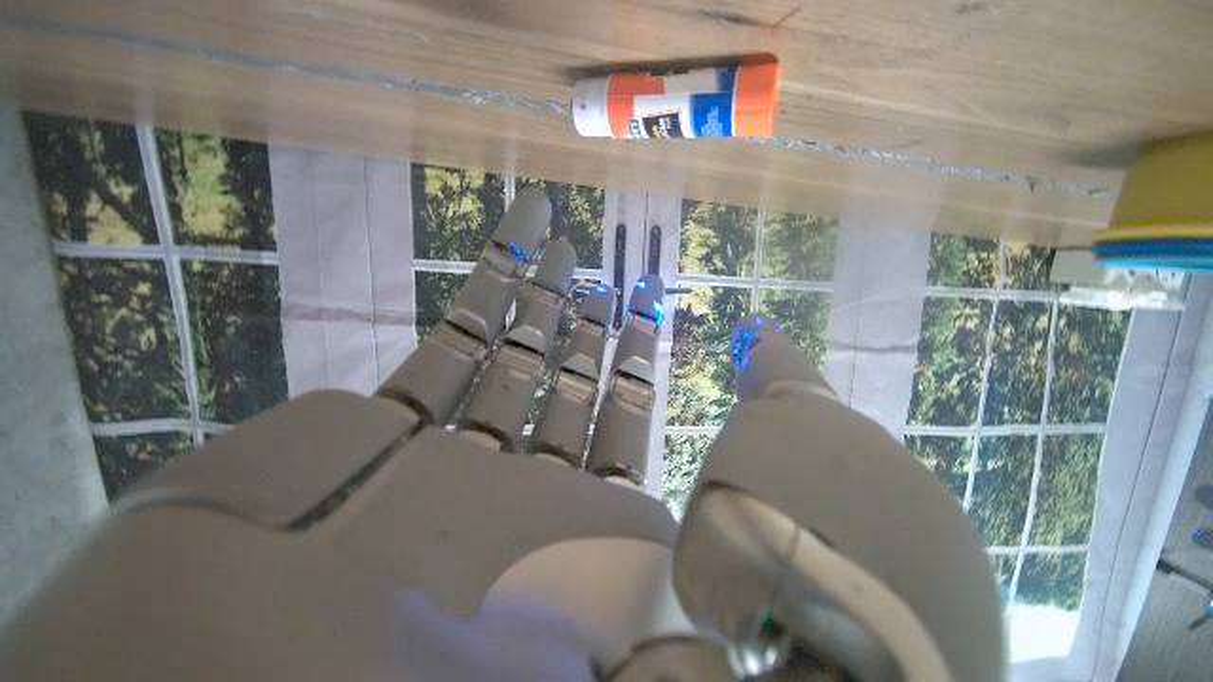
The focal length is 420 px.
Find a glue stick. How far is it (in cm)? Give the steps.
Pixel: (696, 103)
Edge pixels: (573, 103), (775, 98)
Span in the image = sqrt((775 - 573)^2 + (103 - 98)^2) = 202 px
Actual span: about 10.1 cm
Distance from the camera = focal length * actual span / span in the image = 420 * 10.1 / 202 = 21.0 cm
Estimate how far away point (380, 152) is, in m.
0.469
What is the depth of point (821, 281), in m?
0.609
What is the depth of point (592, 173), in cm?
45.9
